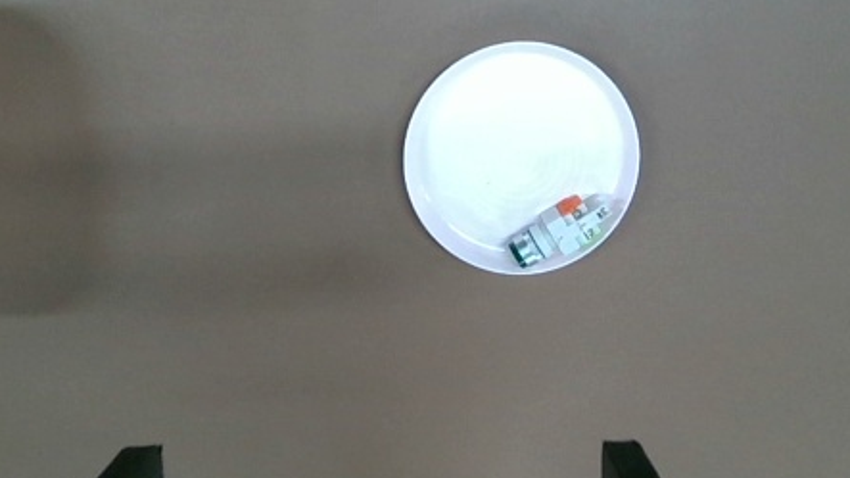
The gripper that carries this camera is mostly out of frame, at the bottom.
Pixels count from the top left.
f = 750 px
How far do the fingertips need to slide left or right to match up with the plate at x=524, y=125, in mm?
right: 88 mm
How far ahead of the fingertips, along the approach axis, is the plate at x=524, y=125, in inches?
17.2 in
